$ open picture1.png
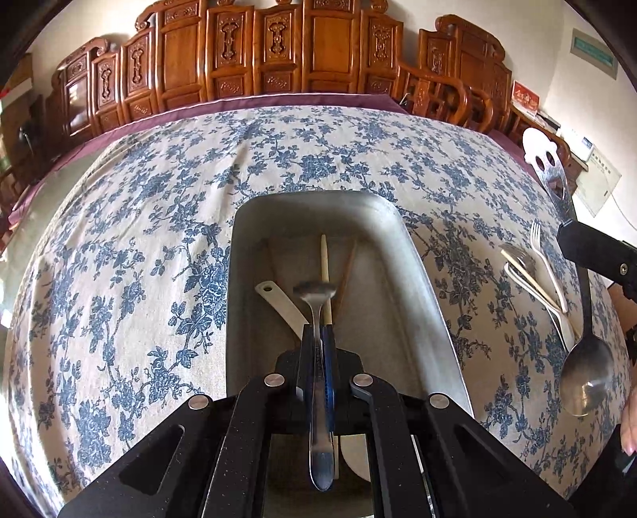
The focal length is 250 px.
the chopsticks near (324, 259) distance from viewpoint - 206 mm
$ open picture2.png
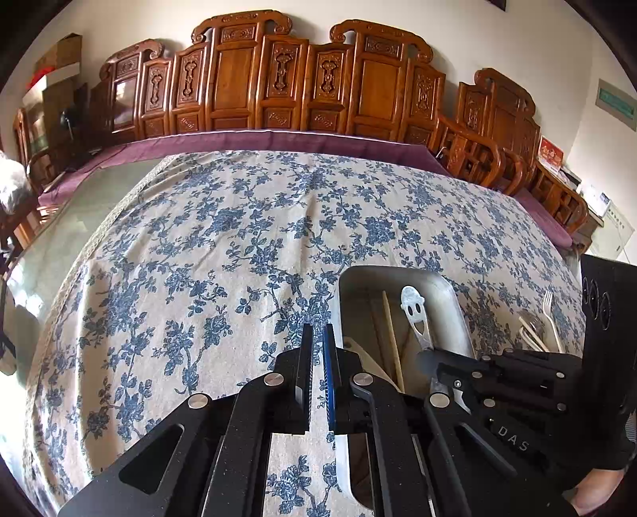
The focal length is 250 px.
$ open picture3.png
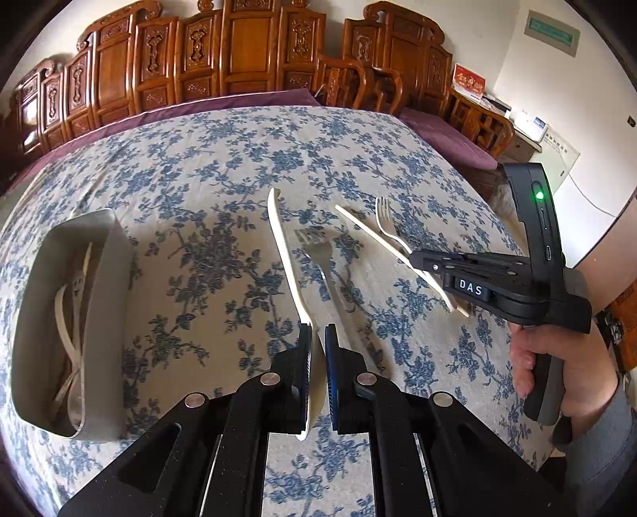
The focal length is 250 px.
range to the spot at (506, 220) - 1296 mm
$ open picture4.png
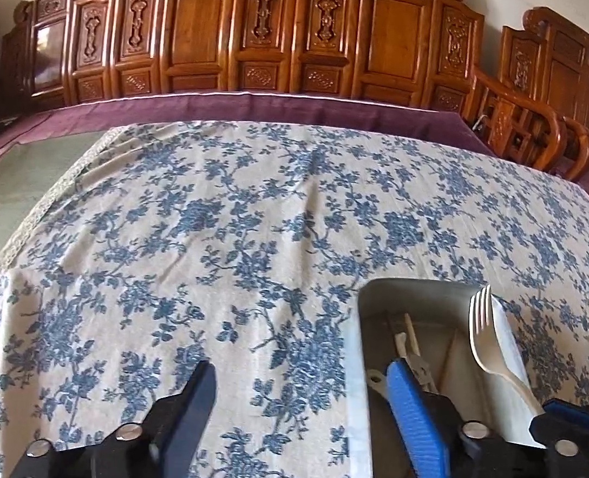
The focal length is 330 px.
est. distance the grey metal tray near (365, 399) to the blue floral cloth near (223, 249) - 209 mm
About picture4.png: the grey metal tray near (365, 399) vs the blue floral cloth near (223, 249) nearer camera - The grey metal tray
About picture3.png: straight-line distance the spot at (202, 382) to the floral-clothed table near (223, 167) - 282 mm
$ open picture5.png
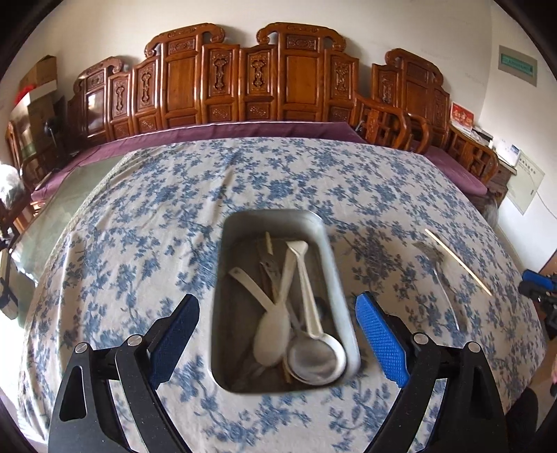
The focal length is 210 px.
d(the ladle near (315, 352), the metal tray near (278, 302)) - 65 mm
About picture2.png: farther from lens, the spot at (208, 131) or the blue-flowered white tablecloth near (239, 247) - The spot at (208, 131)
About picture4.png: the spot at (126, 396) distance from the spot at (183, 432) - 163 mm
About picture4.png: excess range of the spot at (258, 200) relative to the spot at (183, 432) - 308 mm
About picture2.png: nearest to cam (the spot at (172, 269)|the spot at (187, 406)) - The spot at (187, 406)
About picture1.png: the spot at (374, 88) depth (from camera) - 917 mm
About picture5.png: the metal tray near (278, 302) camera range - 217 mm
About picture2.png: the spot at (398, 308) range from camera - 263 mm
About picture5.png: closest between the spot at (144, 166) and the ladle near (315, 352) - The ladle near (315, 352)
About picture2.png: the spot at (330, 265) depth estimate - 301 mm
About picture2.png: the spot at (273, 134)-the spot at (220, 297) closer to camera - The spot at (220, 297)
